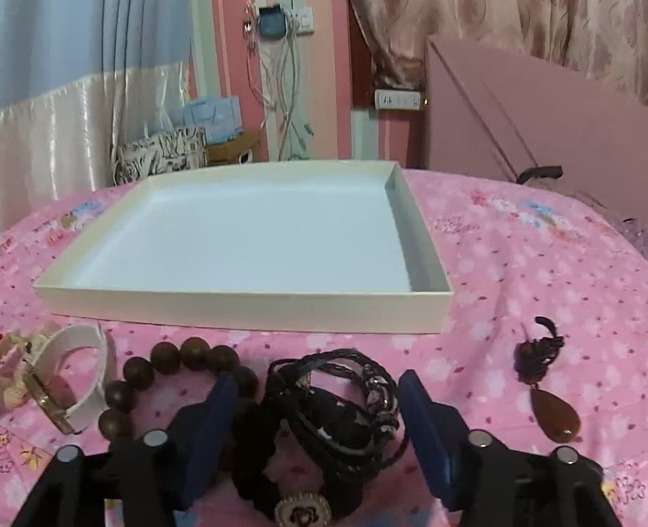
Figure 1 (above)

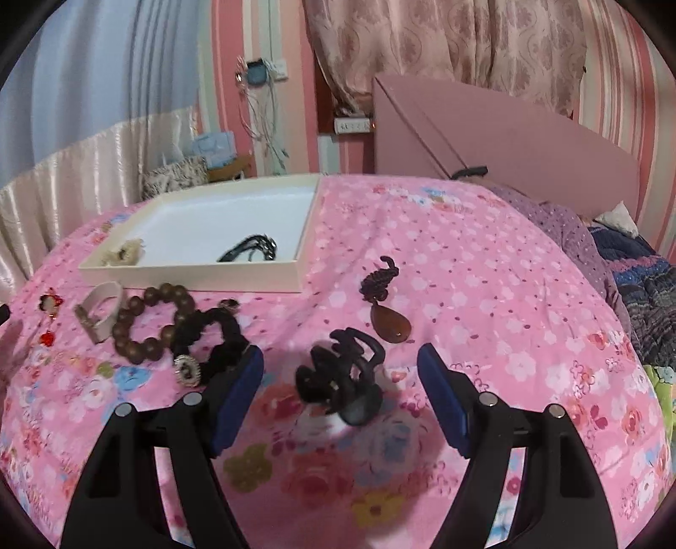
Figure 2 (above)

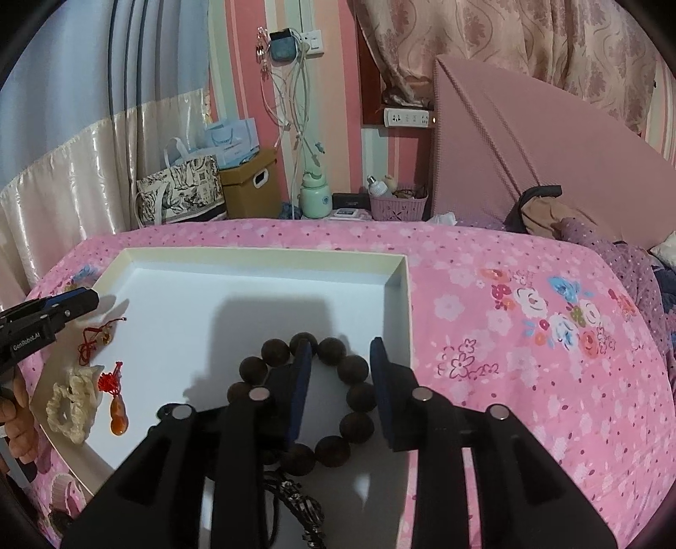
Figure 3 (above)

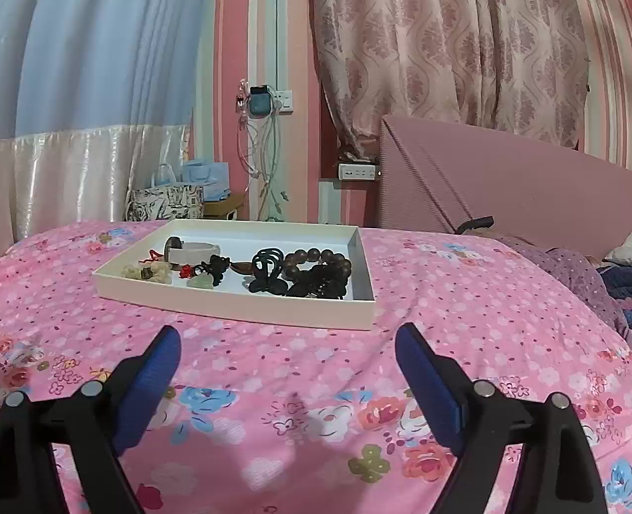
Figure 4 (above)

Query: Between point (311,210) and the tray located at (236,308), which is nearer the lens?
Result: tray located at (236,308)
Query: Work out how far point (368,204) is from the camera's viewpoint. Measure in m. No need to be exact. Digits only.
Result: 1.23
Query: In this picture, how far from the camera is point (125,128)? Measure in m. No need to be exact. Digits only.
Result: 0.64
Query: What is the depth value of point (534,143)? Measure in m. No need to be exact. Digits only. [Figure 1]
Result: 0.82
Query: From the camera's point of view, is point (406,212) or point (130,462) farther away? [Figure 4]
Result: point (406,212)
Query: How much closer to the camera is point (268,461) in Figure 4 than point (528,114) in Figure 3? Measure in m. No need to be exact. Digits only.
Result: 0.38
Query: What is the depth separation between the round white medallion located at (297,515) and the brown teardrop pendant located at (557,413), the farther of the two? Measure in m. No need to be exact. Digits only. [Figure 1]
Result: 0.03
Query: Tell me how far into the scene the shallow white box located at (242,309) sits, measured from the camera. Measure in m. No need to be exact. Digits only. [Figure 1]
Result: 0.19
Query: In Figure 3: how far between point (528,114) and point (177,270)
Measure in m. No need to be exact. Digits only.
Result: 0.98
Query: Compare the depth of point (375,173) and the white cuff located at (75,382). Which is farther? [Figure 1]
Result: point (375,173)
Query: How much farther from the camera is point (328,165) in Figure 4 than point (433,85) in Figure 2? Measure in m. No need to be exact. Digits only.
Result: 0.41
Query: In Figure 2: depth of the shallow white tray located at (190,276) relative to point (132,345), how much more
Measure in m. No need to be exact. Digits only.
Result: 0.06
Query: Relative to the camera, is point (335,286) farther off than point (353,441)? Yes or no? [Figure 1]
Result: yes
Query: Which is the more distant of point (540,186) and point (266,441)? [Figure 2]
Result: point (540,186)
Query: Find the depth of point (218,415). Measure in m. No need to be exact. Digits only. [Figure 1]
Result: 0.09
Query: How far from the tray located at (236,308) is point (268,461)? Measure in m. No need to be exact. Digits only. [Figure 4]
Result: 0.17
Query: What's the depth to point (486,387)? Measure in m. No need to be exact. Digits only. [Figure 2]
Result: 0.14
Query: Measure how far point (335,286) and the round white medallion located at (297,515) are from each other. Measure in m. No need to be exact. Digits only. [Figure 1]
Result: 0.16
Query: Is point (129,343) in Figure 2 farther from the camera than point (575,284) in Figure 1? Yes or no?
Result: no
